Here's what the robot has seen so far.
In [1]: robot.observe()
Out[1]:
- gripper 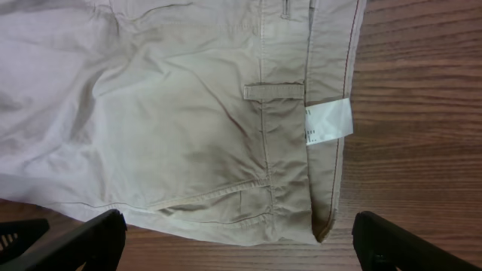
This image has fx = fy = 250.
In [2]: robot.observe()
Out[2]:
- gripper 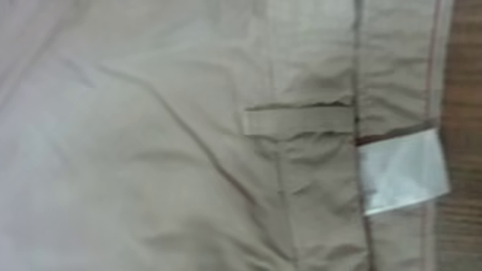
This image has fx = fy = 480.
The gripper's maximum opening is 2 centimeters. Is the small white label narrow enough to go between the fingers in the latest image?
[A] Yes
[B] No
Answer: B
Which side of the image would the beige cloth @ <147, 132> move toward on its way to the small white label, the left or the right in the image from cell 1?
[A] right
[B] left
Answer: A
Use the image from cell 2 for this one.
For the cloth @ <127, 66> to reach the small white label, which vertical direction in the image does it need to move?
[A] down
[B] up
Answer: A
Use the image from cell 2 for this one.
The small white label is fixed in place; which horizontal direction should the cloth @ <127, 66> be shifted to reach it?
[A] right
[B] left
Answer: A
